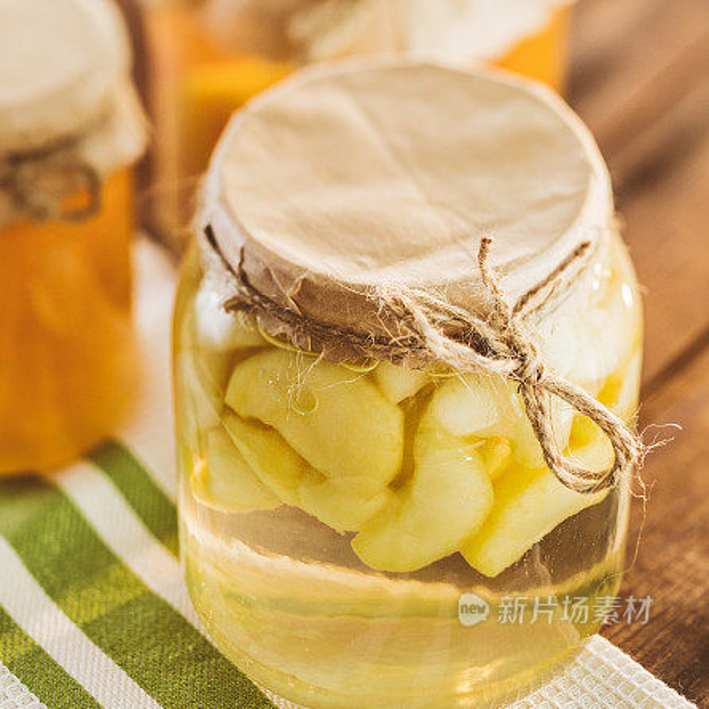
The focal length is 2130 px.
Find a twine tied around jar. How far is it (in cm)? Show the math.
Position in the image: (458, 349)
Edge pixels: (206, 247), (639, 438)
Apparent size = √((639 − 206)² + (438 − 247)²) = 473 px
Actual size ≈ 10.2 cm
Depth = focal length × actual size / apparent size = 2130 × 10.2 / 473 = 45.9 cm
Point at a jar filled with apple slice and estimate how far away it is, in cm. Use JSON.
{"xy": [405, 391], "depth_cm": 46.5}
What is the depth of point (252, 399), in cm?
48.0
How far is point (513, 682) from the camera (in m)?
0.52
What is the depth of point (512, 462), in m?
0.48
